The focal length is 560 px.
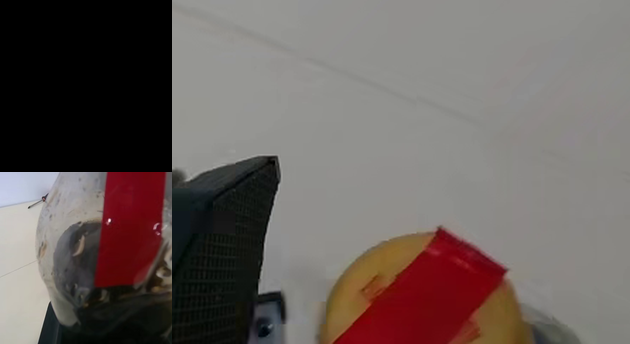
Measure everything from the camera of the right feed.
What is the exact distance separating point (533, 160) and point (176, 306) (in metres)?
0.261

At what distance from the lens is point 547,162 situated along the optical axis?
0.995ft

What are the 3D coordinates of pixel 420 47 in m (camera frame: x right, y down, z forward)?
(0.013, -0.086, 0.381)

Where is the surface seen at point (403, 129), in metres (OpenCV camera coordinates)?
(0.001, -0.026, 0.336)

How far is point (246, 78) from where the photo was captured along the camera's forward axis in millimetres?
390

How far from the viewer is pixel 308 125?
13.75 inches

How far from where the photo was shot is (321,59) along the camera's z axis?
389 mm

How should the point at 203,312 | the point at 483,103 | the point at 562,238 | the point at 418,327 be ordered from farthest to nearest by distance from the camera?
the point at 483,103
the point at 562,238
the point at 418,327
the point at 203,312

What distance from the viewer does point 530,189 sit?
0.294 metres

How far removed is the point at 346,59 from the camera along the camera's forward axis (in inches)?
15.15

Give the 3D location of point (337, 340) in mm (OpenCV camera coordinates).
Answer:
(-10, 27, 94)

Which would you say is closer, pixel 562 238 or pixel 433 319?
pixel 433 319

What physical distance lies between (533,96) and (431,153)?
0.074 meters

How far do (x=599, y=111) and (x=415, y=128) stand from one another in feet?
0.354

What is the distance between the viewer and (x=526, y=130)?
1.050ft

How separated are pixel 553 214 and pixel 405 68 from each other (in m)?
0.145

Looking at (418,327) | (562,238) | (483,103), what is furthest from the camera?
(483,103)

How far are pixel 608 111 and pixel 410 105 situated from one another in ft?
0.387

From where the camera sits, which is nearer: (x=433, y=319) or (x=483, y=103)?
(x=433, y=319)

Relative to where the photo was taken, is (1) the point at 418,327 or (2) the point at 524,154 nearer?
(1) the point at 418,327

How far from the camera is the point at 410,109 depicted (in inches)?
13.59

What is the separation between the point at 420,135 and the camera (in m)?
0.330
